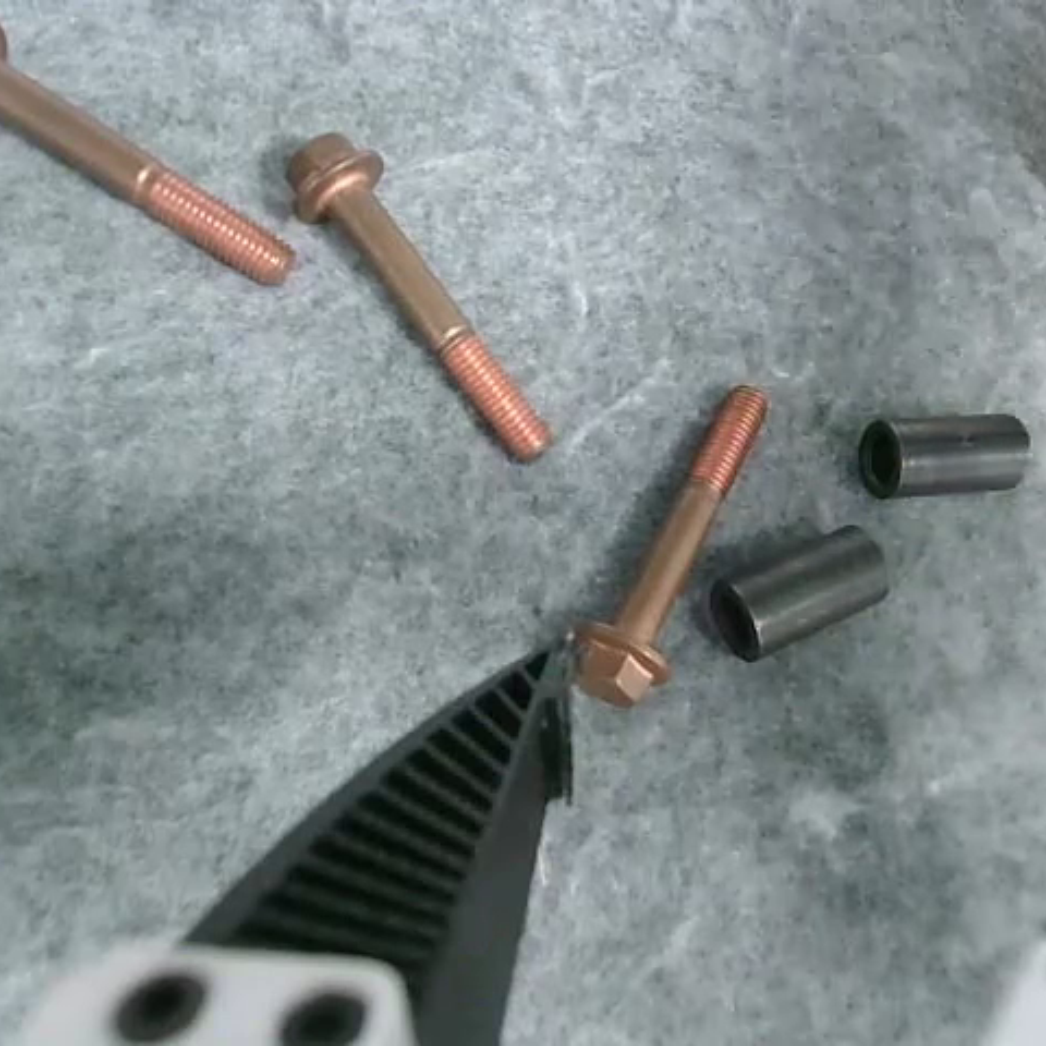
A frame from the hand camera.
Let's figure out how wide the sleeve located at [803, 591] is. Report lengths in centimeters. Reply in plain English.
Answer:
Measured across, the sleeve located at [803, 591] comes to 1.7cm.
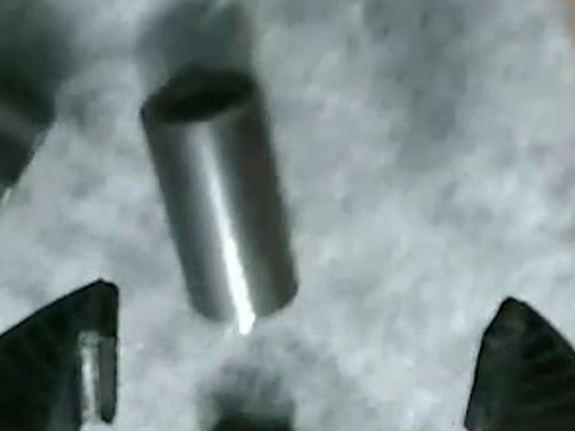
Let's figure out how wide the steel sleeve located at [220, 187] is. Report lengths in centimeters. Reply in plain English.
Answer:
Measured across, the steel sleeve located at [220, 187] comes to 1.7cm.
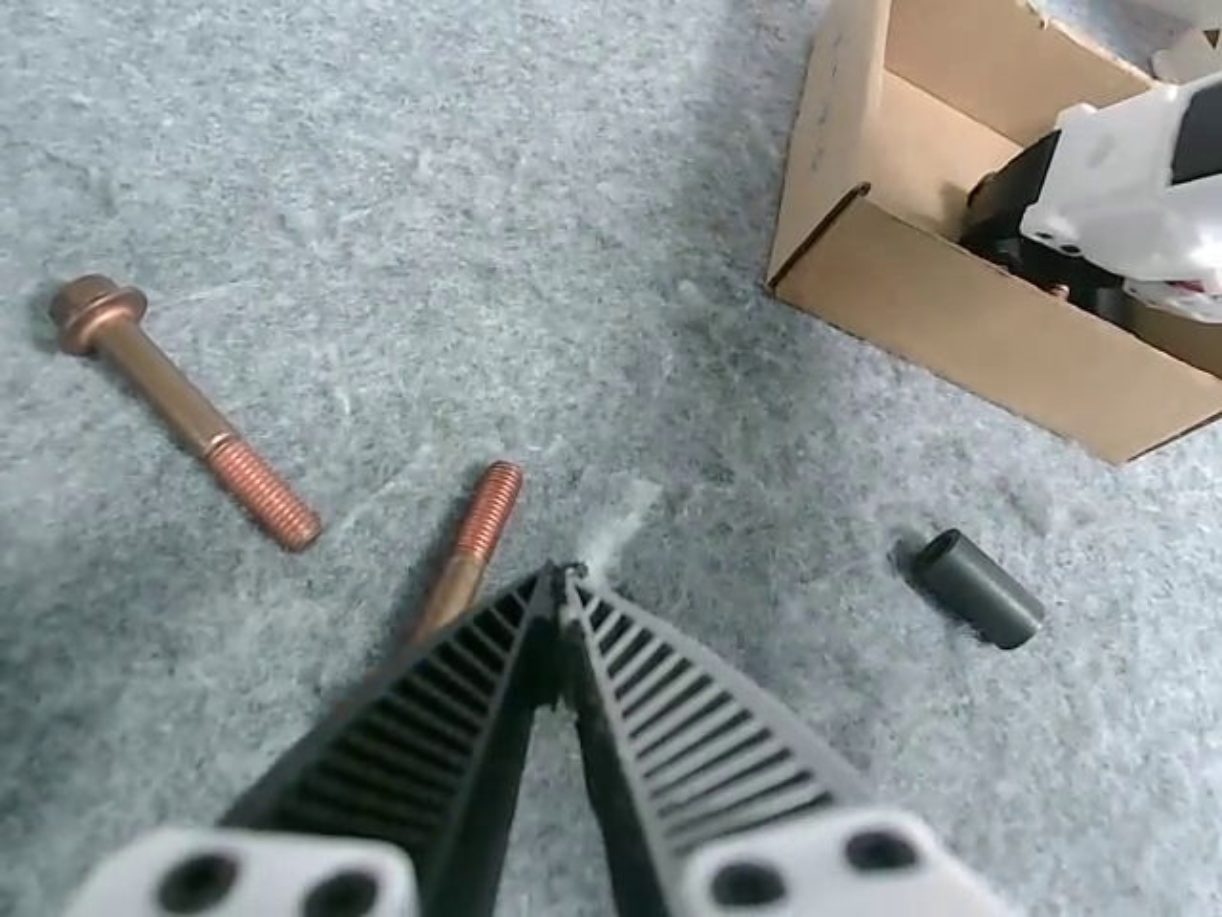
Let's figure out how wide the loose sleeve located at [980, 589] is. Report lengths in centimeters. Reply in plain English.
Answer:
Measured across, the loose sleeve located at [980, 589] comes to 1.9cm.
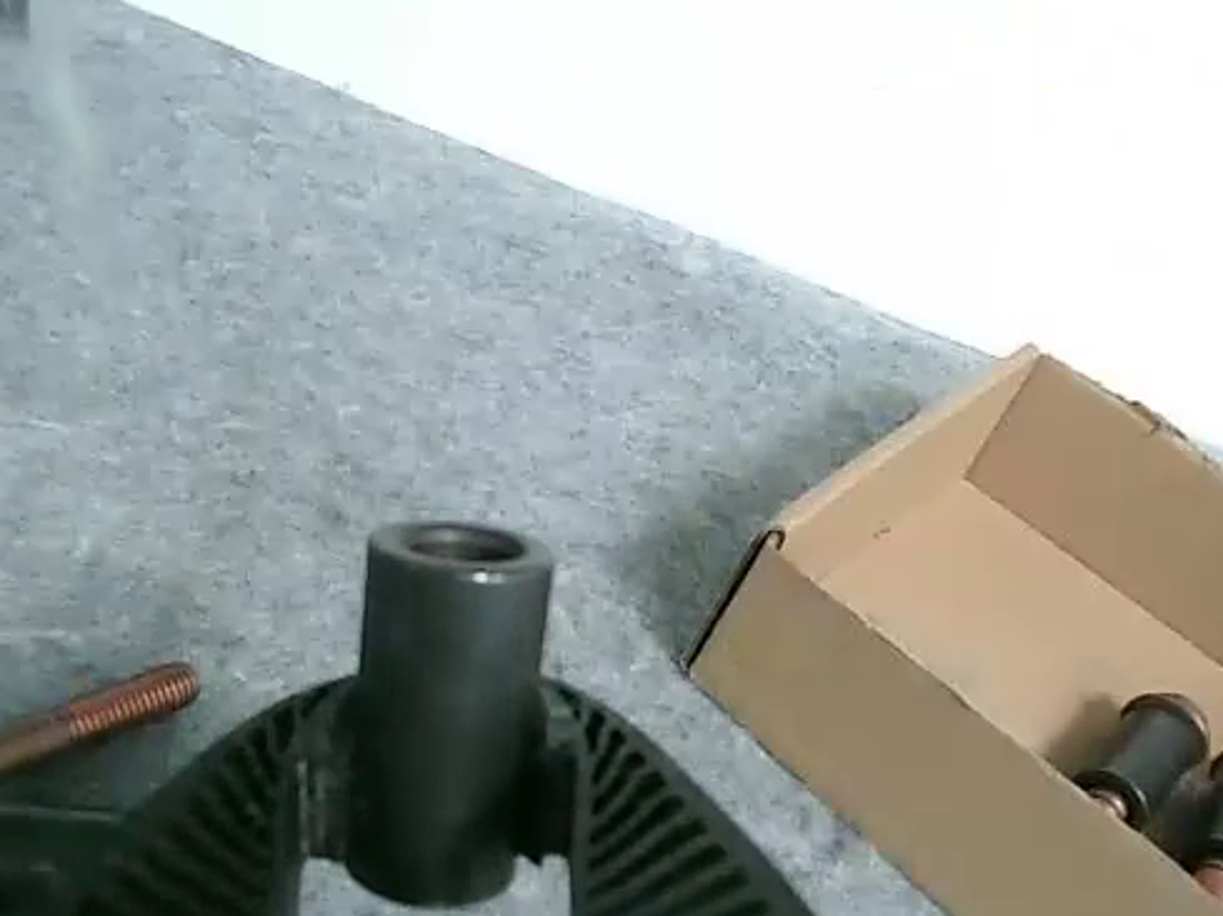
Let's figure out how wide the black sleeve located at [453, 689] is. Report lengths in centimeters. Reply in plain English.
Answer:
Measured across, the black sleeve located at [453, 689] comes to 2.0cm.
